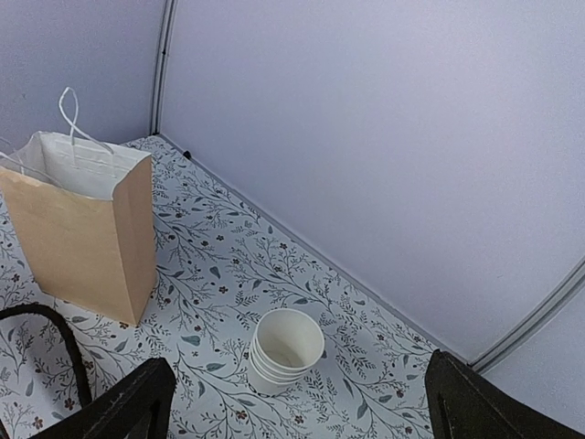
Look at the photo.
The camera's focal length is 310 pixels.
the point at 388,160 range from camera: 0.565 metres
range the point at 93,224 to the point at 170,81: 0.719 metres
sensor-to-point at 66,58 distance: 0.604 metres
